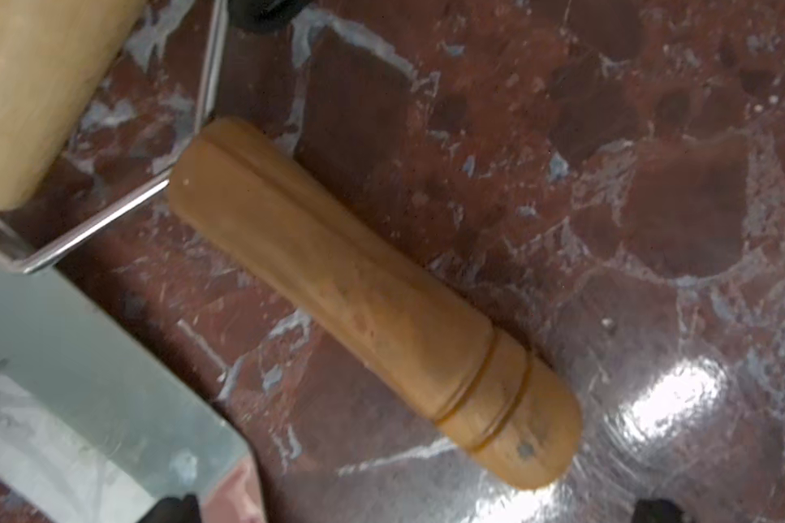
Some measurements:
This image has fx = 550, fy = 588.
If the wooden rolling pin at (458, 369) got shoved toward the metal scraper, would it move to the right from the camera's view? no
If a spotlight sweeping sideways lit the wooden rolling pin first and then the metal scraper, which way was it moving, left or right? left
